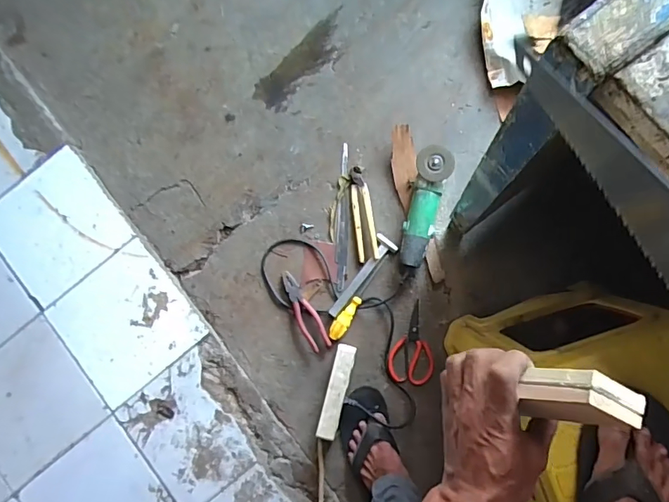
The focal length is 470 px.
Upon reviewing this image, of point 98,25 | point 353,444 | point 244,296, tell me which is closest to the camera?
point 353,444

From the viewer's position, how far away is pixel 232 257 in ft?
3.697

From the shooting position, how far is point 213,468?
1.063 m

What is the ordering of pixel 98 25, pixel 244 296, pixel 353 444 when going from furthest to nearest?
pixel 98 25
pixel 244 296
pixel 353 444

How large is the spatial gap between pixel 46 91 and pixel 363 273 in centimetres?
94.2

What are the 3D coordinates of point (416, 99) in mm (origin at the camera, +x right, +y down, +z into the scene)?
(192, -352, 1081)

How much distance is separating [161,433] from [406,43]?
3.476 feet

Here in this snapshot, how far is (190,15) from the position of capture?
1.181m

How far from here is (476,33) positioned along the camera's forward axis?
1.063 metres

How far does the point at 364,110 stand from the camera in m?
1.100

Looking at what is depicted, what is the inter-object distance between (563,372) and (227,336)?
0.886m

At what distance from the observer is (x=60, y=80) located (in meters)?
1.255

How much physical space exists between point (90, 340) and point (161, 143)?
19.41 inches

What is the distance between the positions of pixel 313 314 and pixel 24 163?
0.813 meters

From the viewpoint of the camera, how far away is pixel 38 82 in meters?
1.260

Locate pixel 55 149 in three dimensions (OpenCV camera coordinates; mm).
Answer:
(-692, -253, 1220)

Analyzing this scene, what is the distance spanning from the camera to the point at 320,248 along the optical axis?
1.086 m

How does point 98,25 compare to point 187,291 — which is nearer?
point 187,291

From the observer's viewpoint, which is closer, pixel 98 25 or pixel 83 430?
pixel 83 430

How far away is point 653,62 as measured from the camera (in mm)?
337

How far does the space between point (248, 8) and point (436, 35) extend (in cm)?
45.9

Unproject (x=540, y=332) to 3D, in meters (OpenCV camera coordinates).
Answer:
(0.441, 0.173, 0.973)

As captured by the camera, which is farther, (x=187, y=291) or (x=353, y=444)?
(x=187, y=291)
